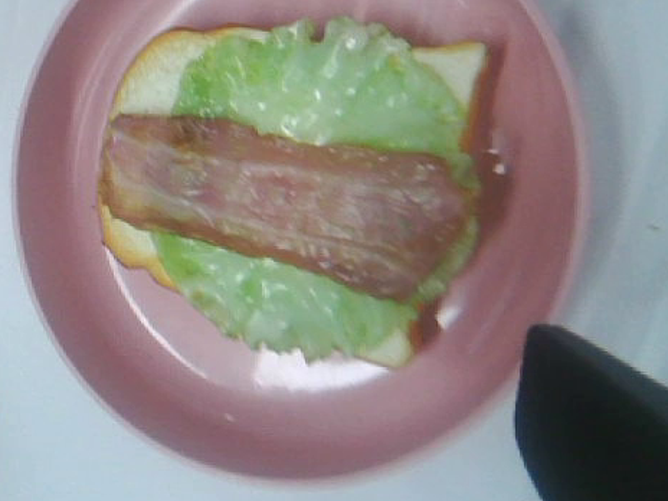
<question>Rotate the picture so its right edge becomes the top. Is the bread located at (147, 91) now below or above the bacon located at (364, 218)?
Options: below | above</question>
<answer>below</answer>
<question>Swiping the bacon located at (364, 218) away from the gripper: right or left, from the camera's view?
Options: right | left</question>
<answer>right</answer>
<question>Which side border of the image, left or right, has more space between it and the bread located at (147, 91)?
Options: right | left</question>
<answer>right</answer>
<question>If this photo were rotated 180 degrees, which would then sit nearer the top edge, the bread located at (147, 91) or the bacon located at (364, 218)?
Options: the bread | the bacon</question>
<answer>the bacon</answer>
